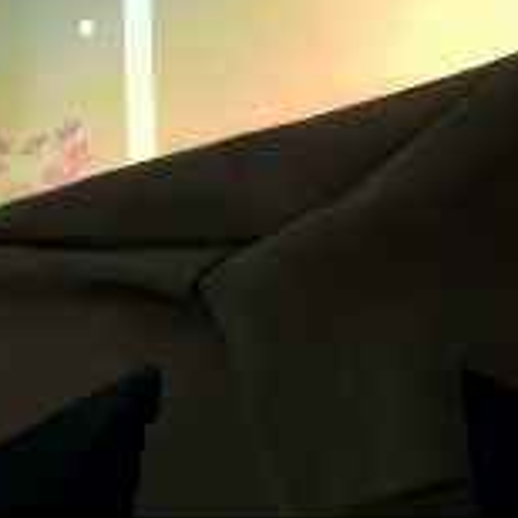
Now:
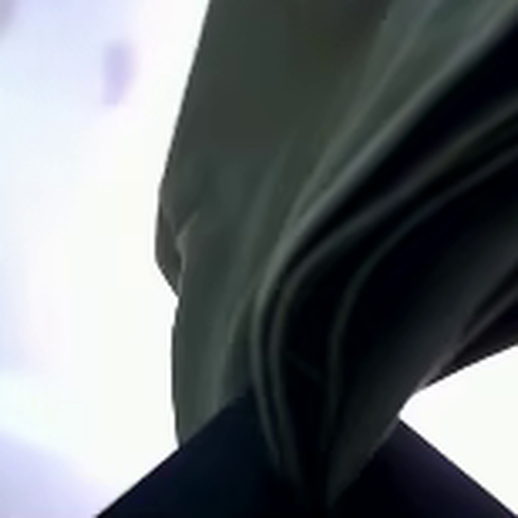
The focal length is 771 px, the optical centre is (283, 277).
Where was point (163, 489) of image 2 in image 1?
on the gripper
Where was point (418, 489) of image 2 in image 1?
on the gripper
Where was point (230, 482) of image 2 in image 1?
on the gripper
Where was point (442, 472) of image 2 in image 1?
on the gripper
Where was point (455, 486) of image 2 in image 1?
on the gripper
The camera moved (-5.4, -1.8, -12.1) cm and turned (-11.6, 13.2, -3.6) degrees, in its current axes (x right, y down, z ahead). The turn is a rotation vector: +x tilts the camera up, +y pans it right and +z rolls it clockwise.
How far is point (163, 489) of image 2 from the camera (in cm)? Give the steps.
Same point in image 1: it moves with the camera, so can't triangulate
Depth ≈ 10.8 cm
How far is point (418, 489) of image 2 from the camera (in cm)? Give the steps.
Same point in image 1: it moves with the camera, so can't triangulate
Depth ≈ 10.8 cm
